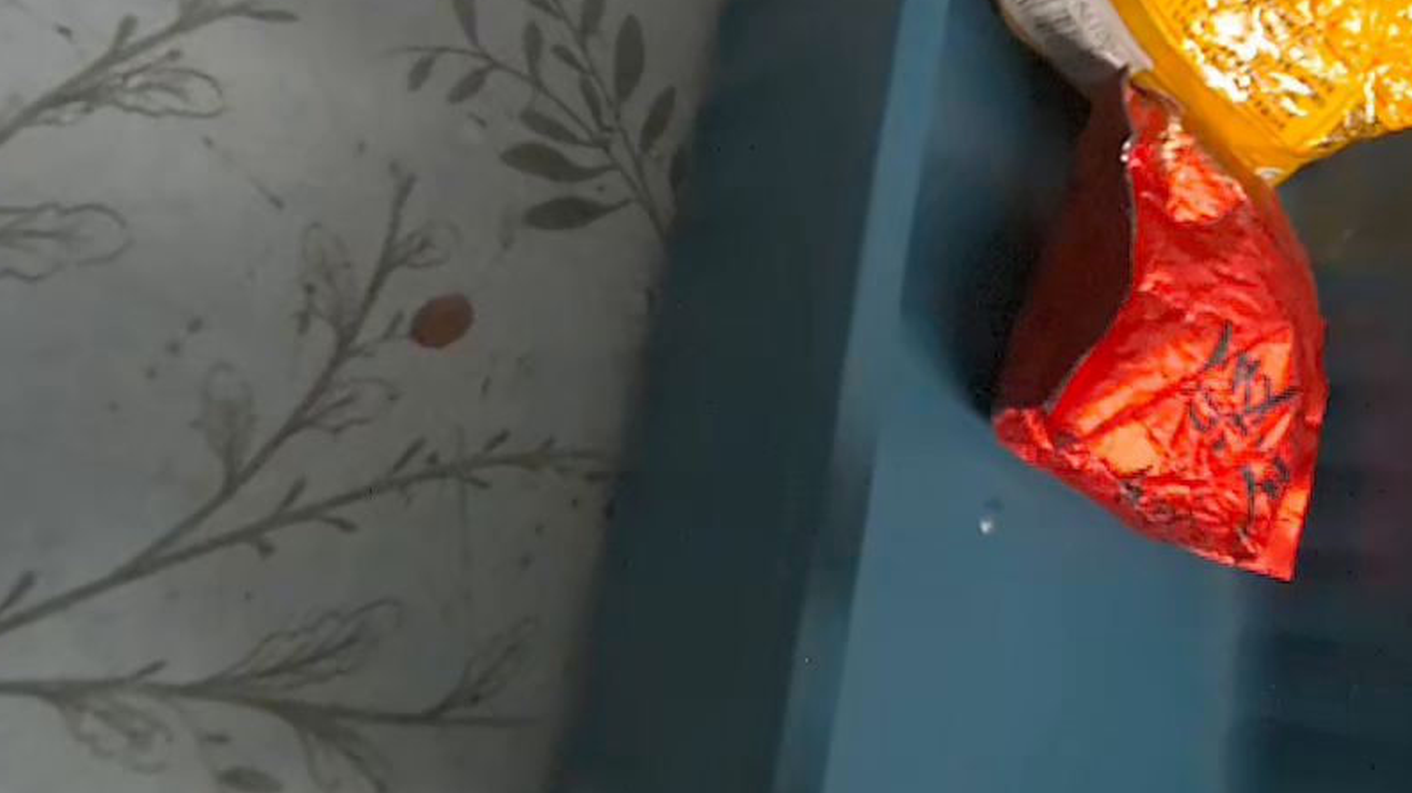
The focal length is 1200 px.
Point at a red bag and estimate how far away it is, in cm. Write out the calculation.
Pixel: (1158, 388)
Edges: (1127, 522), (1249, 177)
Apparent size = √((1249 − 1127)² + (522 − 177)²) = 366 px
True size ≈ 5.5 cm
Distance from the camera = focal length × true size / apparent size = 1200 × 5.5 / 366 = 18.0 cm
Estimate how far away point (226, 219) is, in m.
0.131
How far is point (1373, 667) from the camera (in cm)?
20.6
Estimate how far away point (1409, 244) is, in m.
0.218
